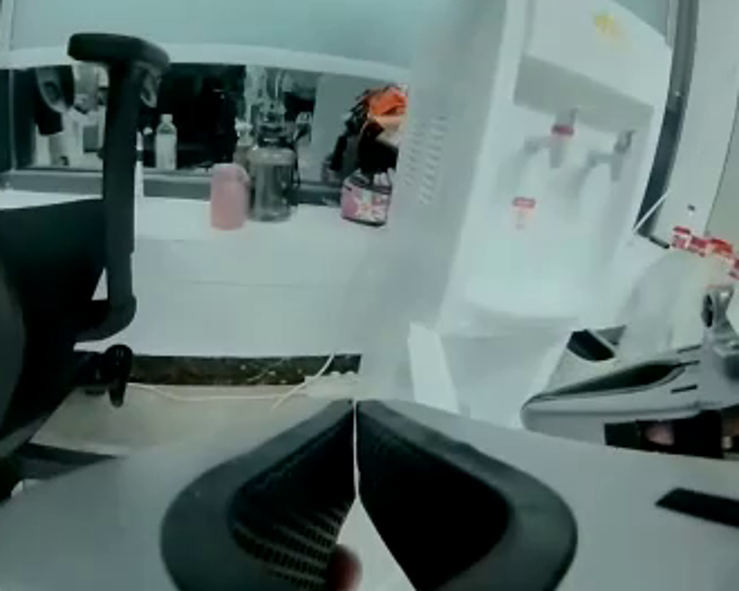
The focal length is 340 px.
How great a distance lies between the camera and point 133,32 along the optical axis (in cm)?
57.5

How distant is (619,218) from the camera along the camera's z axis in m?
0.421

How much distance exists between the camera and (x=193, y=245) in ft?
1.967

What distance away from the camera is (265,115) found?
84.9cm

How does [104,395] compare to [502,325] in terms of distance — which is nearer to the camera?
[502,325]

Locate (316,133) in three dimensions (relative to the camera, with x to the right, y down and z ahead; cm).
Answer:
(-15.5, -48.2, 91.8)

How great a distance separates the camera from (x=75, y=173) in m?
0.699

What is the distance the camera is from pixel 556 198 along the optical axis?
40.3 centimetres

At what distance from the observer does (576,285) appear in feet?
1.587

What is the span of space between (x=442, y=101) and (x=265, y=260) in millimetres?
446

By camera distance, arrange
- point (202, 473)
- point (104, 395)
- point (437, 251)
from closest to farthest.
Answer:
point (202, 473)
point (437, 251)
point (104, 395)

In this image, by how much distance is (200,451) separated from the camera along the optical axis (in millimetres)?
78

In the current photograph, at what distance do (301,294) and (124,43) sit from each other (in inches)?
22.10

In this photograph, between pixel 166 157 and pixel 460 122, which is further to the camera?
pixel 166 157

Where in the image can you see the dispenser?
(536, 182)

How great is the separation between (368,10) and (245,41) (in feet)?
1.142

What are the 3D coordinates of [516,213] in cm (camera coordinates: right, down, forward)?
(18.5, -9.8, 39.9)

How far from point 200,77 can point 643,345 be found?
64.87 inches
